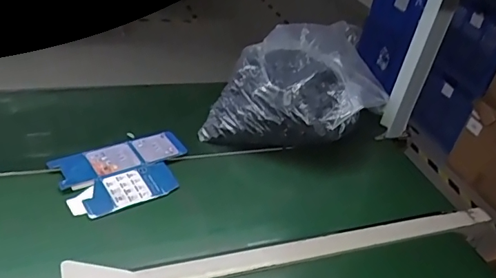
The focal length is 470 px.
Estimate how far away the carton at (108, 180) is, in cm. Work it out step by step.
Edge pixels: (58, 185), (187, 151)
True size ≈ 24.1 cm
Size in the image = √((187 − 58)² + (185 − 151)²) = 133 px
Depth = focal length × true size / size in the image = 470 × 24.1 / 133 = 85.2 cm
